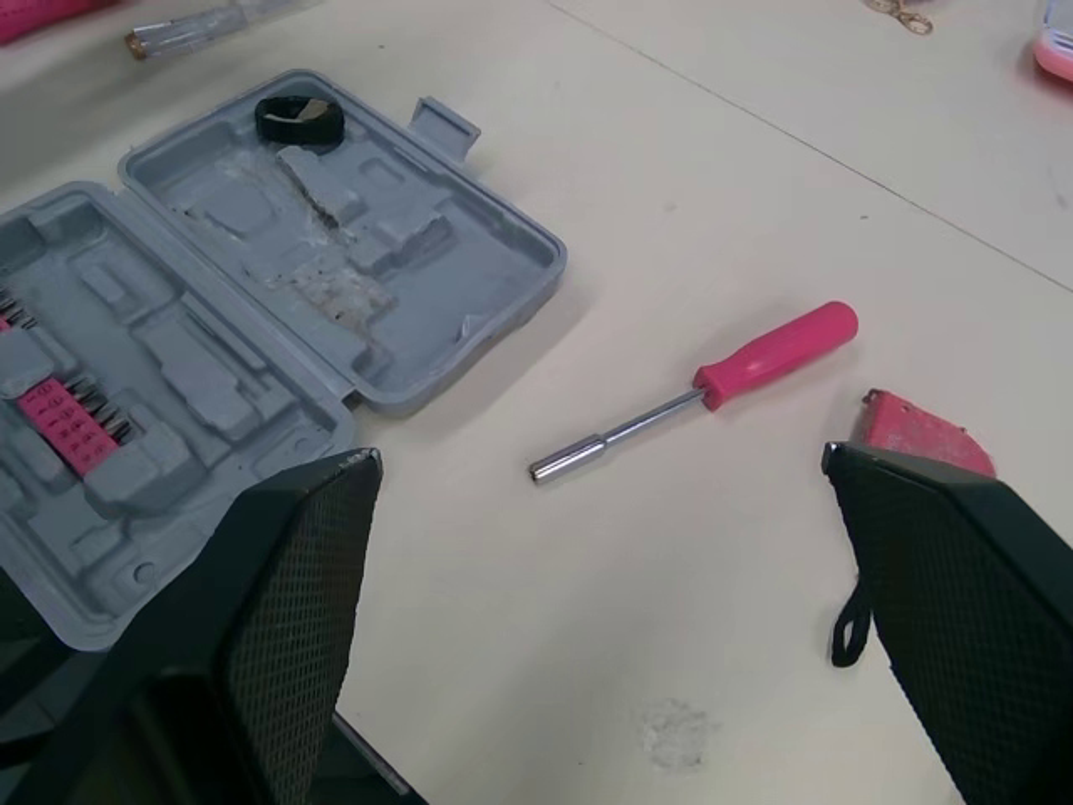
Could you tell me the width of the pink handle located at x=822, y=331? 2 cm
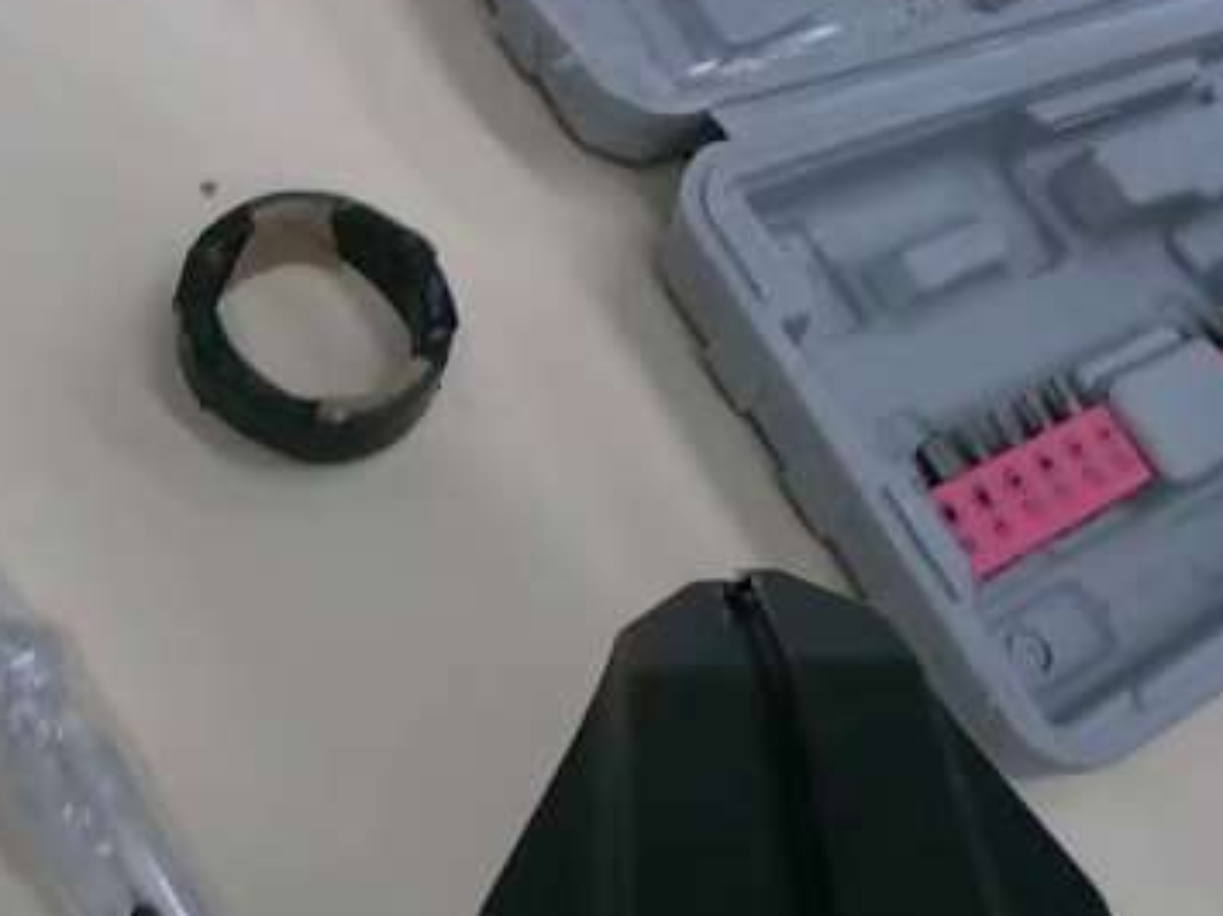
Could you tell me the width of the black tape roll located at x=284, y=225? 4 cm
